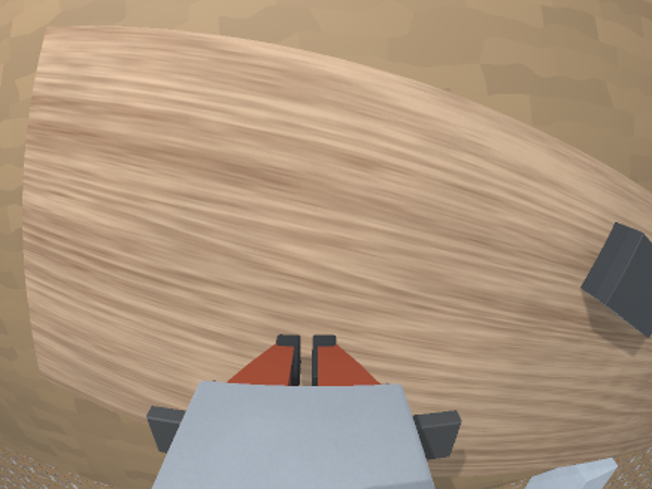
(1) Measure how far the block at column 631, row 279 and the surface at column 475, row 450 are from each other.
Options: 148.4 cm | 68.0 cm | 31.2 cm | 14.3 cm
Solution: 14.3 cm
(2) depth from camera for the block at column 631, row 279
Options: 28.5 cm | 19.3 cm | 13.1 cm
Solution: 13.1 cm
(3) How far is the surface at column 533, row 292 beyond the surface at column 381, row 24 as seen from the camera?
Options: 1.9 cm | 0.5 cm | 3.6 cm | 1.0 cm
Solution: 3.6 cm
(4) Check: the surface at column 575, row 148 nearer than 29 cm to camera?
Options: No | Yes
Solution: Yes
